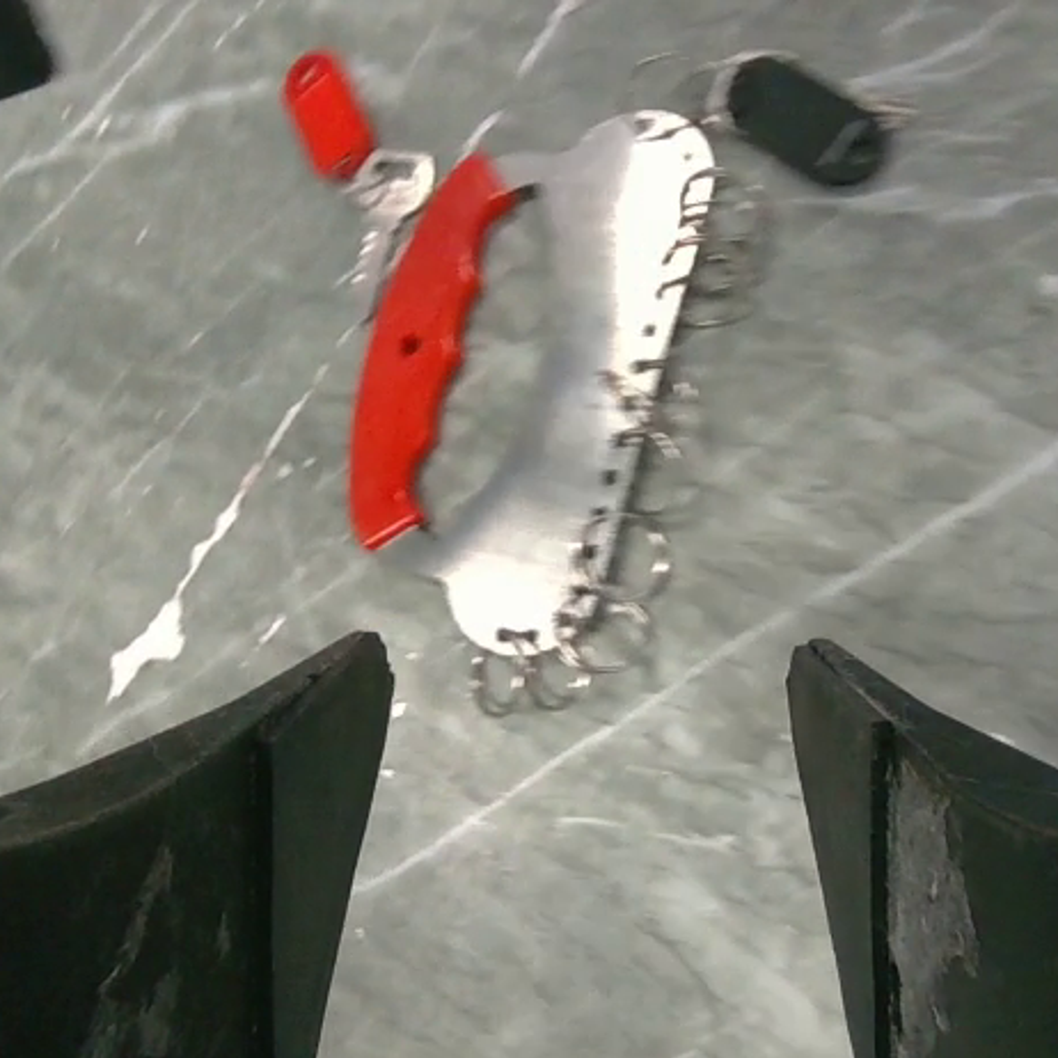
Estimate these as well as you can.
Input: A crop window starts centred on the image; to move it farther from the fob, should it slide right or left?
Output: left
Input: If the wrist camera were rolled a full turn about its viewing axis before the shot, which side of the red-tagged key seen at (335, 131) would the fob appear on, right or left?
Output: right
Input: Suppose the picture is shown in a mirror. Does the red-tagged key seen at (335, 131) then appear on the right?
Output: yes
